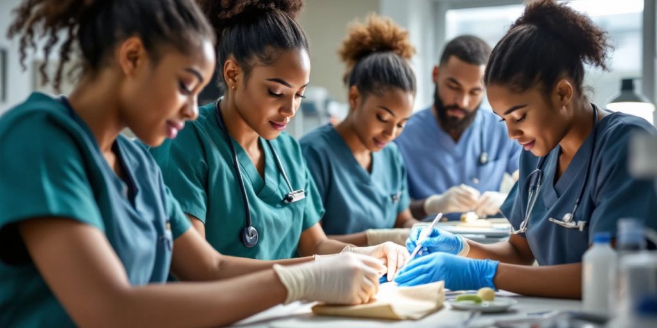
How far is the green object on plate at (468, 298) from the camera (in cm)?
138.9
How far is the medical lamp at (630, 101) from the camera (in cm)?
287.5
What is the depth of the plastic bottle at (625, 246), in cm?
97.4
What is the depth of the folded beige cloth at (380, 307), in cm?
134.0
